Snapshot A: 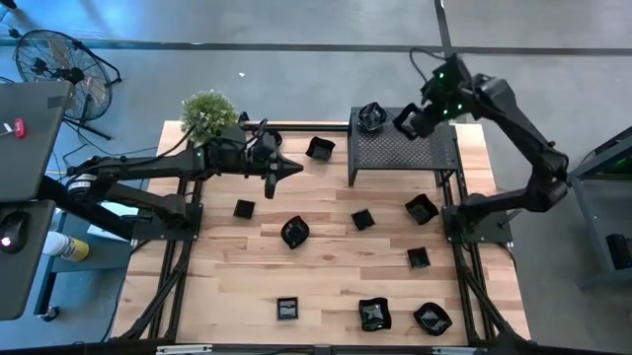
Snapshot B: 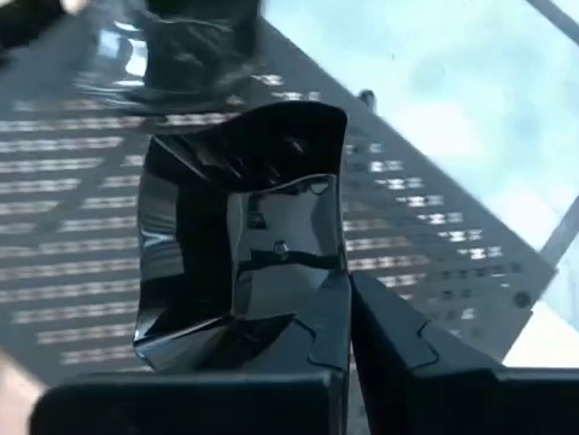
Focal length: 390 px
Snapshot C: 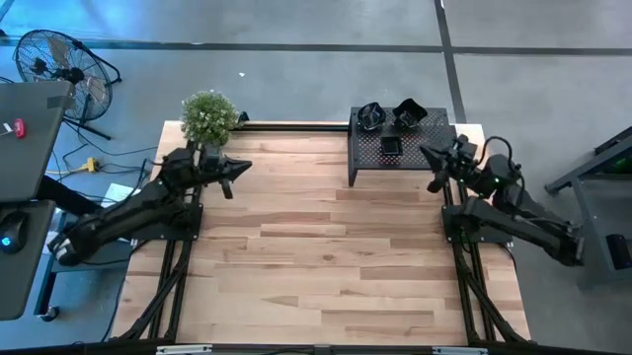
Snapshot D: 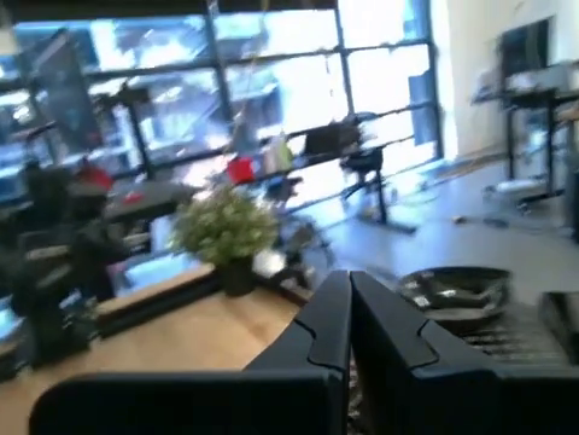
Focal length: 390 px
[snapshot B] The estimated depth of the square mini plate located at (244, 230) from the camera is 5.2 in.
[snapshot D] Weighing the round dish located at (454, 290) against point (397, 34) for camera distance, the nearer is the round dish located at (454, 290).
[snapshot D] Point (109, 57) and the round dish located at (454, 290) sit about 155.8 in from each other.
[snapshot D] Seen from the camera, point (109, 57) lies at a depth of 139.9 in.
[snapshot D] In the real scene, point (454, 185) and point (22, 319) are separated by 170.0 in, point to point.
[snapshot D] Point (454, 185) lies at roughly 168.9 in from the camera.
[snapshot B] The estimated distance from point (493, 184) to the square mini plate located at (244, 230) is 53.5 in.
